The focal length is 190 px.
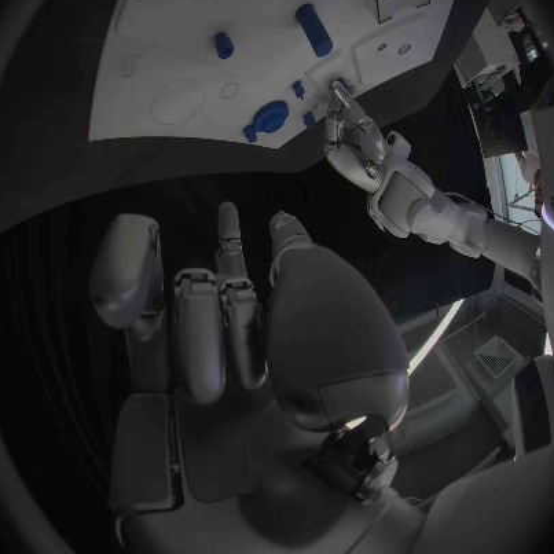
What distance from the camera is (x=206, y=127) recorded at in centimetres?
21.1

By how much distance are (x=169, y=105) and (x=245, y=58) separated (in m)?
0.090

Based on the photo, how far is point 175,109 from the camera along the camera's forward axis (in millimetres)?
150

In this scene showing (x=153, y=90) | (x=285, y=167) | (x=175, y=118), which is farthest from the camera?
(x=285, y=167)

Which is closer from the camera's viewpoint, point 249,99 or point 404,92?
point 249,99

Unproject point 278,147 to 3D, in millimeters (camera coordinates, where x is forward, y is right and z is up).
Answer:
(413, 5, 257)

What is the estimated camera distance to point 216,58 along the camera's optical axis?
4.13 inches

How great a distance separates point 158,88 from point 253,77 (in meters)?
0.098

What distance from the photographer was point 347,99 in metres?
0.207

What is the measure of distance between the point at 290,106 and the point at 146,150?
0.763 feet

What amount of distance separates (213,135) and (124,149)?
135 mm

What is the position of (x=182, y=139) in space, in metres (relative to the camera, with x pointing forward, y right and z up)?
(0.210, -0.135, 0.155)

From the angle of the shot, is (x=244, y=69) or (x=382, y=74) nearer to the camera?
(x=244, y=69)

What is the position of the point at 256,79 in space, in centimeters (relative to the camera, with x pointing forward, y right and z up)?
(15.0, -2.1, 16.9)

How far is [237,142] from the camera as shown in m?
0.301

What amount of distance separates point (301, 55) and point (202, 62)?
0.385 feet

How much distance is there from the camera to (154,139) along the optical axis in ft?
0.579

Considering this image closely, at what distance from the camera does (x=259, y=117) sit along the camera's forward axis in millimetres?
231

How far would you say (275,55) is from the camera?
127 millimetres

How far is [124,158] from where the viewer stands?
0.170 m

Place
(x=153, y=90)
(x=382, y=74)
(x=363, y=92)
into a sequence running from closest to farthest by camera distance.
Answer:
(x=153, y=90) < (x=382, y=74) < (x=363, y=92)

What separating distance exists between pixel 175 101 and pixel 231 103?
77 millimetres

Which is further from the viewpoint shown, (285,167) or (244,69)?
(285,167)
